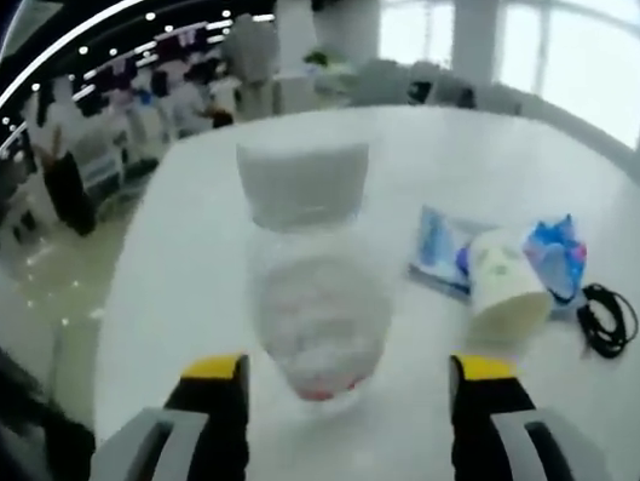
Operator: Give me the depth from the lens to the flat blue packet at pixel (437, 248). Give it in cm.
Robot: 26 centimeters
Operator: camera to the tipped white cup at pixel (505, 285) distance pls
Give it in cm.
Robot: 15 centimeters
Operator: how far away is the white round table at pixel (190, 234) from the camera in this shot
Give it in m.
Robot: 0.32 meters
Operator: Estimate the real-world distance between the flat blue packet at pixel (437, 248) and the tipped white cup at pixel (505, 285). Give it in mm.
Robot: 112 millimeters
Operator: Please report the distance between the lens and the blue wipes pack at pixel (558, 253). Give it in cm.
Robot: 17 centimeters
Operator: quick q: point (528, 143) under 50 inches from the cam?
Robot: Yes
